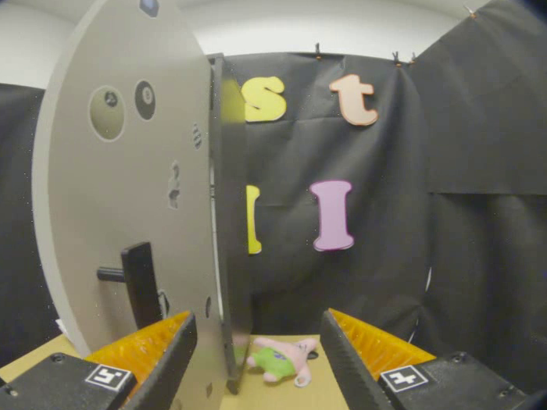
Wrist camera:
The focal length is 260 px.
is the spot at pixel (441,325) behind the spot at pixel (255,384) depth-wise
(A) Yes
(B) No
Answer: (A)
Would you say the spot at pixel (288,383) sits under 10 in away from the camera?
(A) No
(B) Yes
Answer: (A)
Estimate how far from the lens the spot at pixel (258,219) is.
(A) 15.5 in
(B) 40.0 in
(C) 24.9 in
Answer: (B)
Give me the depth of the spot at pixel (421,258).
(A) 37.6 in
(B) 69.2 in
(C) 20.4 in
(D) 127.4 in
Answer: (A)
